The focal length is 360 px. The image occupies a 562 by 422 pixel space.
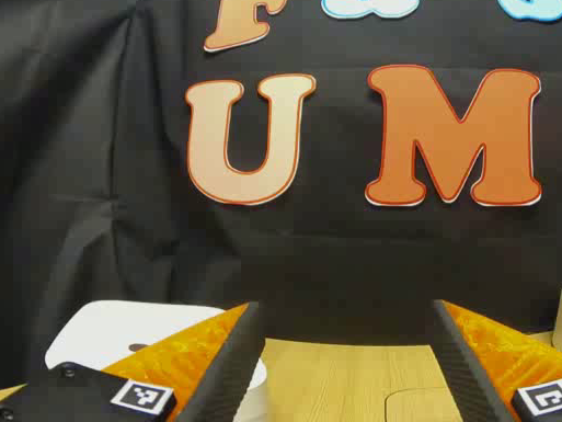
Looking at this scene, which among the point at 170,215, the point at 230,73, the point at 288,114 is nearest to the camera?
the point at 288,114

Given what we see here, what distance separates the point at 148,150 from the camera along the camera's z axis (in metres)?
0.88

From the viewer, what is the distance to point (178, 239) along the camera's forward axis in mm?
875

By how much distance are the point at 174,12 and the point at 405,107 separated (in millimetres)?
769

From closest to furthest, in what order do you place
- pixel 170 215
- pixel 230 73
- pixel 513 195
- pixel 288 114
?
1. pixel 513 195
2. pixel 288 114
3. pixel 230 73
4. pixel 170 215

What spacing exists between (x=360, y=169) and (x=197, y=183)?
37.4 cm

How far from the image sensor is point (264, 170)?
71.2 cm

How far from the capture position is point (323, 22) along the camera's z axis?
25.93 inches

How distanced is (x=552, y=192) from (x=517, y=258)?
0.16 metres

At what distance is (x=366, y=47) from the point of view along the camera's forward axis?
620mm

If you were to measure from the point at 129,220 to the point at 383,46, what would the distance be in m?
0.78

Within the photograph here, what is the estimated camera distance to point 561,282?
52.3 cm

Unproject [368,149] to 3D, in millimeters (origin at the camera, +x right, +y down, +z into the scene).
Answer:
(164, -130, 634)

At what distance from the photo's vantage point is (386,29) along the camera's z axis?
60.3cm

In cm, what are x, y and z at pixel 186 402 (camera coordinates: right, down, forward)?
(-3.0, 6.3, 8.5)

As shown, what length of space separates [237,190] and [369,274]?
0.34 metres

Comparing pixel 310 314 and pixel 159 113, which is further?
pixel 159 113

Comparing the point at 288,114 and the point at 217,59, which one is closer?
the point at 288,114

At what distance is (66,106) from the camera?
75.1 cm

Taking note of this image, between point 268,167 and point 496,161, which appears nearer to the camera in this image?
point 496,161

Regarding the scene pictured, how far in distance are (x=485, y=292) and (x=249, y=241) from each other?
508 mm

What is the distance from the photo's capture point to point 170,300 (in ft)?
2.90

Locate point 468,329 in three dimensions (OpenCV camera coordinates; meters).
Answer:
(0.070, 0.056, 0.117)
